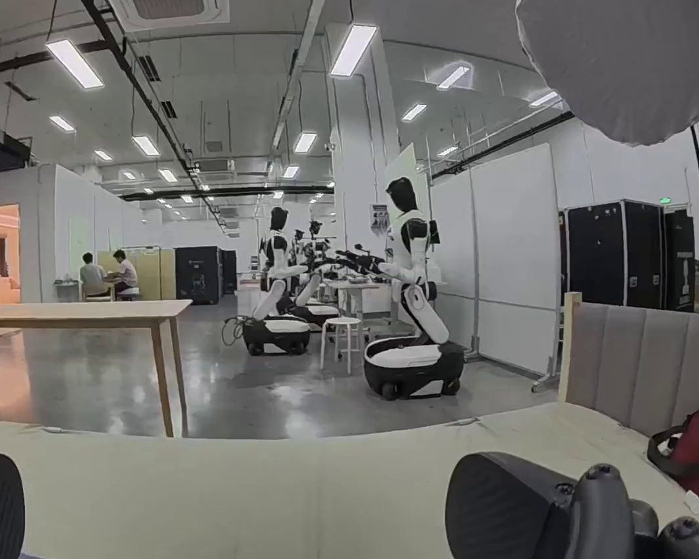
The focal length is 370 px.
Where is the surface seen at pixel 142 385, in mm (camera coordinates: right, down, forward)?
(-1707, 928, 2742)

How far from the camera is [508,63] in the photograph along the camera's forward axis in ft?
23.425

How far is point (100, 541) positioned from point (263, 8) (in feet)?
21.507

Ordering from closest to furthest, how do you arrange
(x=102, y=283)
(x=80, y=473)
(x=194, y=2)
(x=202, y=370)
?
(x=80, y=473) < (x=194, y=2) < (x=202, y=370) < (x=102, y=283)

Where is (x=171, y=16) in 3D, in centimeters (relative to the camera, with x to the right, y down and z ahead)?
(-141.6, -240.1, 254.8)

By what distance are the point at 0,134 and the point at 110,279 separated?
3.489 meters

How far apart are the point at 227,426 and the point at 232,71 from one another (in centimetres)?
684.0

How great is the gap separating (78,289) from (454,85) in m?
8.861

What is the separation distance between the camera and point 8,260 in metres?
5.127

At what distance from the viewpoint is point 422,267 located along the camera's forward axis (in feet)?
8.449

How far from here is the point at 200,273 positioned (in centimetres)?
738.6

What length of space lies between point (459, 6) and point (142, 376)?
7108mm

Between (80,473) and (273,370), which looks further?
(273,370)

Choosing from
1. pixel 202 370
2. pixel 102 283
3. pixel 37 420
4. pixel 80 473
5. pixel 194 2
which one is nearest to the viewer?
pixel 80 473

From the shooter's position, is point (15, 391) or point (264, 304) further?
point (264, 304)

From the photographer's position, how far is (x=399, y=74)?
710.6 centimetres

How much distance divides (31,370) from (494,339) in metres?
4.500

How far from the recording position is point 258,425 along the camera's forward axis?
2.148 meters

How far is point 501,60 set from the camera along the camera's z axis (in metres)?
7.014

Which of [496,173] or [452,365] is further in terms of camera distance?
[496,173]

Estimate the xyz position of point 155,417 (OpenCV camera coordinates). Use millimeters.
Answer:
(-1236, 943, 2134)

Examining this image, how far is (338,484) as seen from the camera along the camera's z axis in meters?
0.802

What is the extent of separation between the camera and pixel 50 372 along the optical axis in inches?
108.52
